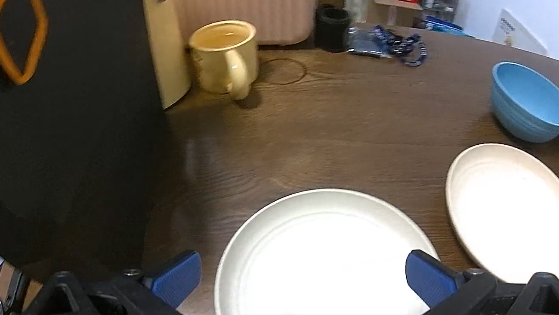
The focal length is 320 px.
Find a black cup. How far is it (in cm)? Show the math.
Position in the image: (332, 26)
Endpoints: (314, 26), (349, 30)
Size in the image = √((349 - 314)² + (30 - 26)²) = 35 px
Actual size ≈ 6.1 cm
Depth = focal length · actual size / size in the image = 320 · 6.1 / 35 = 55.8 cm
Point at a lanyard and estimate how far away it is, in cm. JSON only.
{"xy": [396, 46], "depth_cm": 55.9}
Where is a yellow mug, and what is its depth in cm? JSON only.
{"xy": [226, 59], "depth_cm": 41.4}
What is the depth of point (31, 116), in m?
0.14
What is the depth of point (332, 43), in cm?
54.3
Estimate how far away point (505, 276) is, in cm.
28.9
